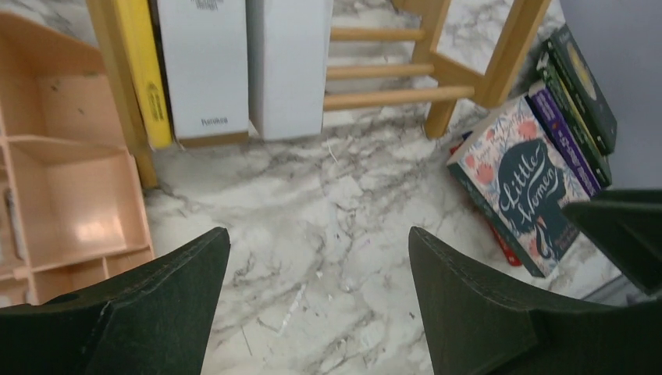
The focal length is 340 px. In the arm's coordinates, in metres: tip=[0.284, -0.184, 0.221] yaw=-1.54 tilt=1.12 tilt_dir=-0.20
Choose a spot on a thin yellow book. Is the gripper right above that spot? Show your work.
Thin yellow book: at (150, 87)
Going straight down, the gripper lands at: (235, 249)
Offset right in the picture ≈ -0.075 m
Offset up in the picture ≈ 0.077 m
Picture right, in the arm's axes = (cos(yaw), sin(yaw)) = (cos(-1.54), sin(-1.54)) = (0.031, -1.000)
Picture up, in the arm's axes = (-sin(yaw), cos(yaw)) = (1.000, 0.031)
Move = offset right × picture right + offset up × picture up = -0.075 × (0.031, -1.000) + 0.077 × (1.000, 0.031) = (0.075, 0.077) m
New position = tip + move = (0.284, -0.184) + (0.075, 0.077) = (0.359, -0.107) m
Length of the move = √(0.075² + 0.077²) = 0.107 m
Lined up (within 0.02 m)? 0.107 ≥ 0.02, so no
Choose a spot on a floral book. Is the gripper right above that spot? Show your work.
Floral book: at (514, 173)
Going straight down, the gripper lands at: (235, 249)
Offset right in the picture ≈ 0.323 m
Offset up in the picture ≈ 0.093 m
Picture right, in the arm's axes = (cos(yaw), sin(yaw)) = (cos(-1.54), sin(-1.54)) = (0.031, -1.000)
Picture up, in the arm's axes = (-sin(yaw), cos(yaw)) = (1.000, 0.031)
Move = offset right × picture right + offset up × picture up = 0.323 × (0.031, -1.000) + 0.093 × (1.000, 0.031) = (0.103, -0.320) m
New position = tip + move = (0.284, -0.184) + (0.103, -0.320) = (0.387, -0.504) m
Length of the move = √(0.103² + (-0.320)²) = 0.336 m
Lined up (within 0.02 m)? 0.336 ≥ 0.02, so no
